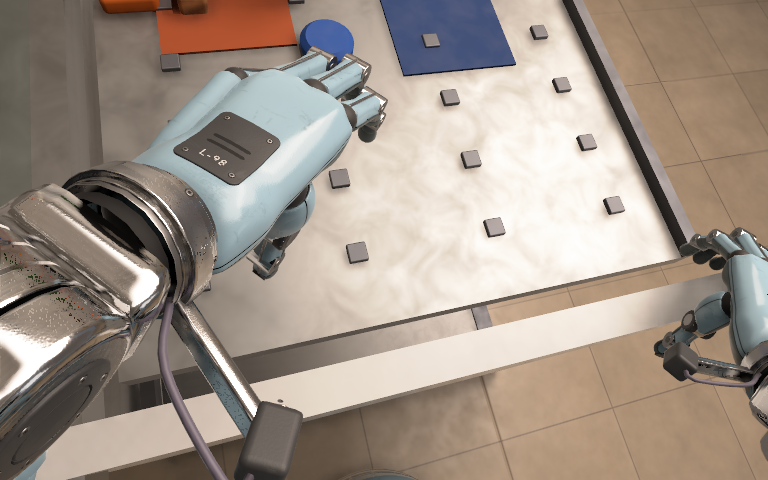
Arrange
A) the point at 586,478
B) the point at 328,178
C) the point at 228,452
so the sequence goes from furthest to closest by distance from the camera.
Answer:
the point at 586,478
the point at 228,452
the point at 328,178

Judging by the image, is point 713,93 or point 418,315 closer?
point 418,315

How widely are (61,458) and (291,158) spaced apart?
347 mm

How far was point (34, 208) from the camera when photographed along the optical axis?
16.2 cm

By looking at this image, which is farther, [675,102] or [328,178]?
[675,102]

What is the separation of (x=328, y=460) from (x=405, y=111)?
3.575 feet

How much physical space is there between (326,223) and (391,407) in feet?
3.326

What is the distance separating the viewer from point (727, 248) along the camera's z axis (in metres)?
0.495

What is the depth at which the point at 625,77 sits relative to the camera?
2100 mm

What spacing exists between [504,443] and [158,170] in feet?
4.947

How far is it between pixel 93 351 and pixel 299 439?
54.24 inches

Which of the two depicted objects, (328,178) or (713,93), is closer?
(328,178)

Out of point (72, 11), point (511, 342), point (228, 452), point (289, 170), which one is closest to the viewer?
point (289, 170)

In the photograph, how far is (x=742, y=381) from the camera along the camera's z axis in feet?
1.267

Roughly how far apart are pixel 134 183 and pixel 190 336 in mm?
62

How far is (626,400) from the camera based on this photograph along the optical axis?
158.3 cm

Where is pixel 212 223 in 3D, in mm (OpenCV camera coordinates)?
(-72, -7, 202)

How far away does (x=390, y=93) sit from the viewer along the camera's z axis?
0.681m

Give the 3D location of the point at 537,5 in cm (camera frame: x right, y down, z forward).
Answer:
(25.2, -38.5, 79.1)

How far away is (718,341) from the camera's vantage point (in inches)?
67.52

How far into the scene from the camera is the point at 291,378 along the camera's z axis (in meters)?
0.445

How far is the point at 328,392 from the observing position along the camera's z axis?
446mm

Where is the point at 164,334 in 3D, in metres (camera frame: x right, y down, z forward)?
(-0.081, 0.035, 0.177)
